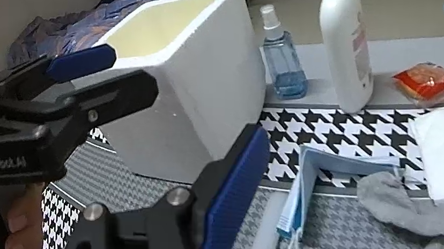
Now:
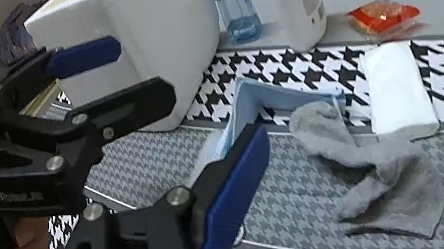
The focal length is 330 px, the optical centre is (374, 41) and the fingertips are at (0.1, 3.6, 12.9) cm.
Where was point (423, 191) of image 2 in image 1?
out of view
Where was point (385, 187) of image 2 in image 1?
out of view
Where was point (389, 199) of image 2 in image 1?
out of view
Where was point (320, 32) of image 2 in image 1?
[368, 94]
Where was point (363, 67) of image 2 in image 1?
[414, 133]
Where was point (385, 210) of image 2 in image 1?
out of view
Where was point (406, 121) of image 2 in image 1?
out of view
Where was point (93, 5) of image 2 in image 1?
[157, 73]
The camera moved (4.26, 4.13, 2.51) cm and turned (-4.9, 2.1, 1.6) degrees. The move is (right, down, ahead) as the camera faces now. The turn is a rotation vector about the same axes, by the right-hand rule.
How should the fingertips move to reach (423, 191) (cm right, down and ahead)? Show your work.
In image 1: out of view, so can't triangulate
Depth: about 19.0 cm
Right of the camera: about 3.1 cm
Down from the camera: about 9.5 cm
Offset = (right, down, depth) - fingertips = (3.1, 9.5, 19.0) - (0.1, 3.6, 12.9) = (3.0, 5.9, 6.1) cm
Between the fingers? no
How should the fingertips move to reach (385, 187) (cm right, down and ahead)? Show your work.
In image 1: out of view, so can't triangulate
Depth: about 17.7 cm
Right of the camera: about 0.6 cm
Down from the camera: about 8.5 cm
Offset = (right, down, depth) - fingertips = (0.6, 8.5, 17.7) - (0.1, 3.6, 12.9) = (0.5, 4.9, 4.8) cm
Between the fingers? no
